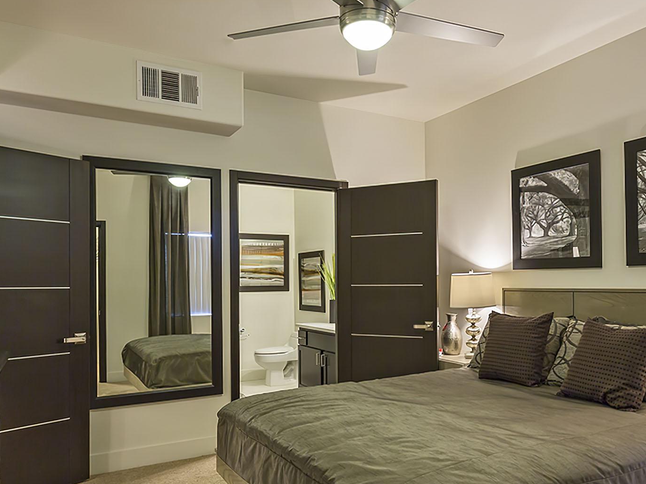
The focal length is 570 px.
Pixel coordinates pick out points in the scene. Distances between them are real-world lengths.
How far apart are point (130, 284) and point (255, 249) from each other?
275 centimetres

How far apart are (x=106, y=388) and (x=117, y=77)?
2.05 metres

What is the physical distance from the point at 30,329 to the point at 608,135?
3780mm

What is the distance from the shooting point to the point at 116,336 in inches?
159

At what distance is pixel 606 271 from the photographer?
3.52 meters

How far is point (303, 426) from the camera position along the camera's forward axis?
2402 millimetres

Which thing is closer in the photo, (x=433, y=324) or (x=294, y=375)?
(x=433, y=324)

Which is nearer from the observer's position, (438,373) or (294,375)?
(438,373)

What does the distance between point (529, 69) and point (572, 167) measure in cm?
82

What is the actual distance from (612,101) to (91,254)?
3.52 metres

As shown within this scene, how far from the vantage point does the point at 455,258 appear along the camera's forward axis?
16.0ft

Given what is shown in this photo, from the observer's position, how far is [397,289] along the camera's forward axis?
448 cm

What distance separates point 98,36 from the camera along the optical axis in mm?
3709

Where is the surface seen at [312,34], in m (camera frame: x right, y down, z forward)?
(-0.05, -1.24, 3.54)

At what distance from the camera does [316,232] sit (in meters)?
6.74

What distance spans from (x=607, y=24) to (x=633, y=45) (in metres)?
0.25

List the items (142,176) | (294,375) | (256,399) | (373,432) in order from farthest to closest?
(294,375), (142,176), (256,399), (373,432)

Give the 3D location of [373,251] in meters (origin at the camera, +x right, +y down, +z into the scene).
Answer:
(0.42, 0.09, 4.63)

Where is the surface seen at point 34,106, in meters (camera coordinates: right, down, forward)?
(-1.80, -0.84, 3.86)

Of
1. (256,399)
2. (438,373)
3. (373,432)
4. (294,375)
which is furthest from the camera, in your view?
(294,375)

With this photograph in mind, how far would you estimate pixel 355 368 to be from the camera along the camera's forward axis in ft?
15.2

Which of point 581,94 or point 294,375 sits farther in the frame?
point 294,375

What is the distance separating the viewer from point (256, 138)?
4.60 metres
